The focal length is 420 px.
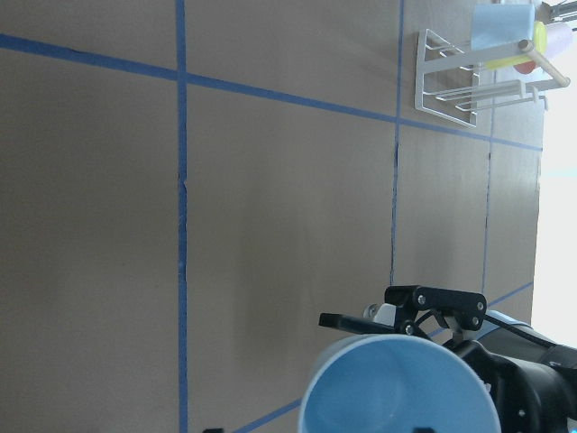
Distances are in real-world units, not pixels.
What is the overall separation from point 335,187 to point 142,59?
303 mm

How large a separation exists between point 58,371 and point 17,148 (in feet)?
0.608

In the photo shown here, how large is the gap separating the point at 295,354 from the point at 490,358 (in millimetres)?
306

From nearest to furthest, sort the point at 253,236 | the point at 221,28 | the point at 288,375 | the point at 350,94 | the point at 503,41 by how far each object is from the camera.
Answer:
the point at 221,28 → the point at 253,236 → the point at 288,375 → the point at 350,94 → the point at 503,41

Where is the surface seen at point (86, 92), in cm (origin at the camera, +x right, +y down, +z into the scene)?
(-17.0, -10.6, 35.0)

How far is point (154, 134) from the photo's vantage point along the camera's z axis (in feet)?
1.297

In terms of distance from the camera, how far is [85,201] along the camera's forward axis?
0.356 m

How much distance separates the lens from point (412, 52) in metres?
0.699

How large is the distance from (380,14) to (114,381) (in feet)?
1.957

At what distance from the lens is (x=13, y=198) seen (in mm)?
320

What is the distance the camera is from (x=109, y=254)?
374 millimetres

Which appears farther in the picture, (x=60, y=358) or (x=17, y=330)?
(x=60, y=358)

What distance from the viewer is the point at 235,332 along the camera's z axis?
0.481 metres

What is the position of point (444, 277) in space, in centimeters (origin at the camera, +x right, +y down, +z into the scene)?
(31.2, 11.7, 84.4)

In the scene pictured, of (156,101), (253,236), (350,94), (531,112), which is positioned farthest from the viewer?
(531,112)

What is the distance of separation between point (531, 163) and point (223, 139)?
1050 millimetres

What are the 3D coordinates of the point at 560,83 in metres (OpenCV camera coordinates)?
(0.478, -0.239, 0.734)

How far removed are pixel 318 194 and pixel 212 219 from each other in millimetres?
171

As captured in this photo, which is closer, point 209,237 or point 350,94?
point 209,237

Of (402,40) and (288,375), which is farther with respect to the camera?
(402,40)

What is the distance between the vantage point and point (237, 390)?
0.489m

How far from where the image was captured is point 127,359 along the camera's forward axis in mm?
393

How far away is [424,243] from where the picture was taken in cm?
77.6
